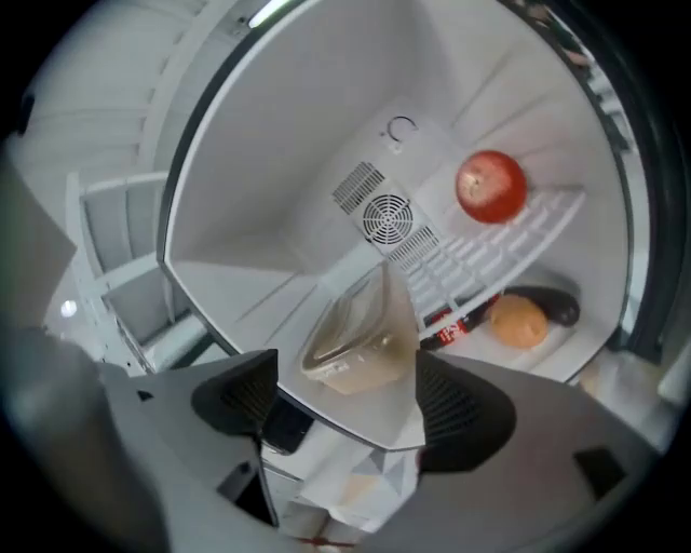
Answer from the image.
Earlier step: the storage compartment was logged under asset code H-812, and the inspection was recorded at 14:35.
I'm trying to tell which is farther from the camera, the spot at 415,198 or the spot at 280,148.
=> spot at 415,198
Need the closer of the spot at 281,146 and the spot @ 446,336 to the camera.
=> spot at 281,146
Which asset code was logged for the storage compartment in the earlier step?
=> The asset code logged for the storage compartment was H-812.
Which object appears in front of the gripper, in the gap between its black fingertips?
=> A beige, box-shaped container with a lid appears in the gap between the fingertips.
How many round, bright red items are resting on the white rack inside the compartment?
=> There is one round, bright red item on the rack.
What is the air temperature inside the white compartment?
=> The photo cannot show that.
